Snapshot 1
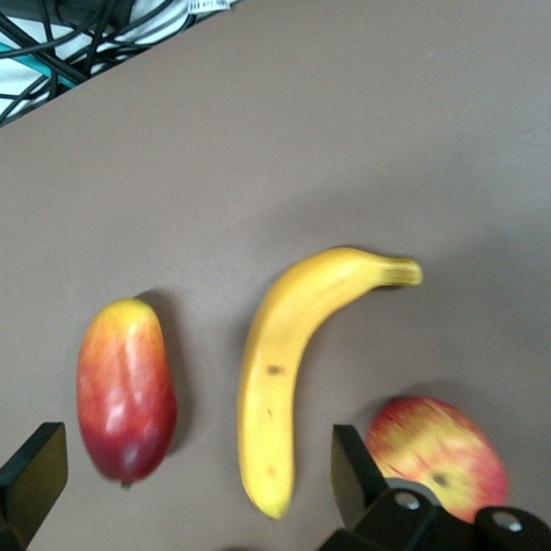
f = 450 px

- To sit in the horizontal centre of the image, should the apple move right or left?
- left
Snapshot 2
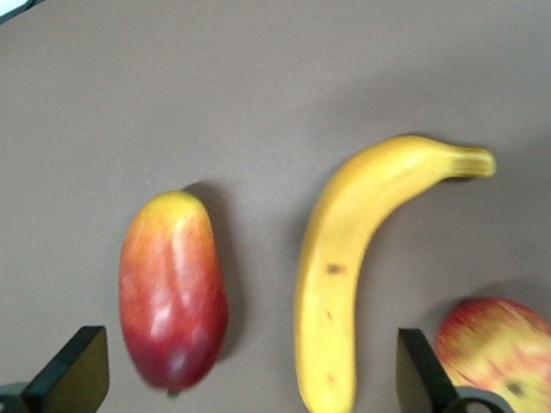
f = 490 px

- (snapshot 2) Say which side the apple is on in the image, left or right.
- right
